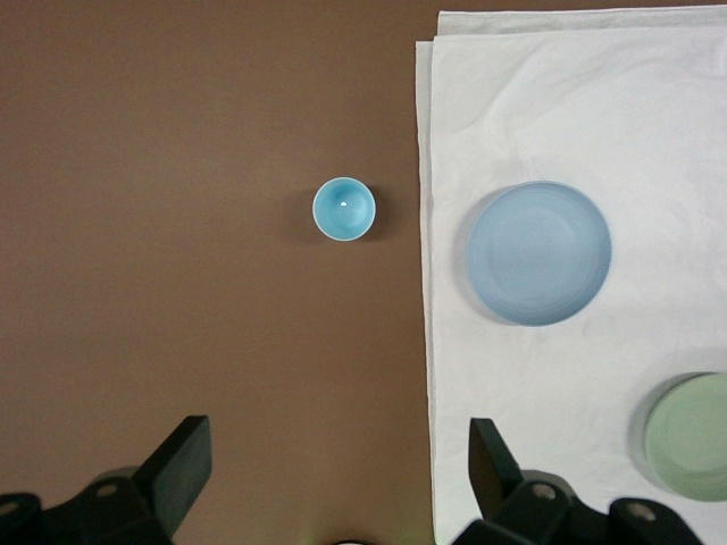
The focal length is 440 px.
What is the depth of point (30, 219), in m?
0.624
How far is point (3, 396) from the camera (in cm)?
66.3
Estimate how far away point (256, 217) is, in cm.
61.9
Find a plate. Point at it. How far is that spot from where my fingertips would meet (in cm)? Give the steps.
Where the fingertips would meet: pixel (339, 443), depth ≈ 16.4 cm
Plate: pixel (539, 244), depth ≈ 60.9 cm
Forward = object depth - fingertip depth = 60.9 - 16.4 = 44.5 cm
Right of the fingertips ≈ 24.9 cm
Down from the fingertips ≈ -10.8 cm
Total distance = √(forward² + right² + down²) = √(44.5² + 24.9² + (-10.8)²) = 52.1 cm
